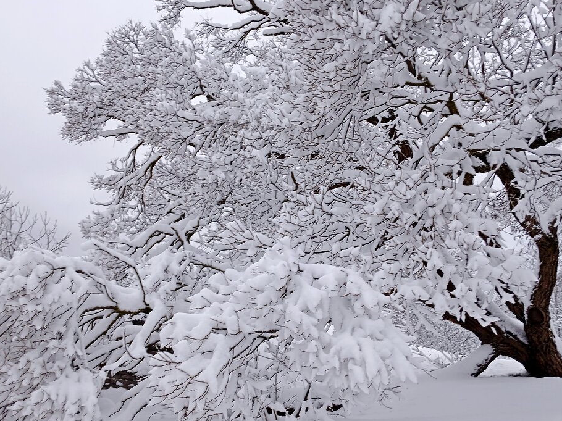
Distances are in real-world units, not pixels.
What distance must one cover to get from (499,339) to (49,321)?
581cm

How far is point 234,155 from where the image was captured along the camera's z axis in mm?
5971

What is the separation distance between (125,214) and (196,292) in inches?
142

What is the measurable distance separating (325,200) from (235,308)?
93.4 inches

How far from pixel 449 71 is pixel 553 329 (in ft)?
14.0

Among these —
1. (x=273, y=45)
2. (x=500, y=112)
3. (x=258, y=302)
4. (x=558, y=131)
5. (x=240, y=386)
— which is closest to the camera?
(x=258, y=302)

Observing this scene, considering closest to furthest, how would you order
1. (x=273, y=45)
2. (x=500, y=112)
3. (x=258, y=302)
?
(x=258, y=302)
(x=500, y=112)
(x=273, y=45)

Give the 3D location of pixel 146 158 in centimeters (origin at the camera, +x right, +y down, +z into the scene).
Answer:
(-273, -104, 845)

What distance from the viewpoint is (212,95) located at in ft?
23.1

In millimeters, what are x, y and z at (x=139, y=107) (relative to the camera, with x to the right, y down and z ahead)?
(-2316, -1688, 6834)

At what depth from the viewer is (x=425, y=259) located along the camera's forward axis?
12.0ft

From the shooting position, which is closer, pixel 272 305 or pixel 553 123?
pixel 272 305

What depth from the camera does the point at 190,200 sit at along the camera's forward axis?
6.55 metres

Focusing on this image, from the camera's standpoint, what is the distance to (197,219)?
641 cm

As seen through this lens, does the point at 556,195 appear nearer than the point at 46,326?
No

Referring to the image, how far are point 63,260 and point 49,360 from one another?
859 millimetres

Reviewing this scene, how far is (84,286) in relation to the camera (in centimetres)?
368

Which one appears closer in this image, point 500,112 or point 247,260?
point 500,112

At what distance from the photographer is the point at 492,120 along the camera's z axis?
14.6 ft

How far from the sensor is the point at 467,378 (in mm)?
6146

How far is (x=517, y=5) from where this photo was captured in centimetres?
465

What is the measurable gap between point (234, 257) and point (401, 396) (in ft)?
9.94

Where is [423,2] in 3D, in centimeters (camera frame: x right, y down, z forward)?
(128, -185, 370)
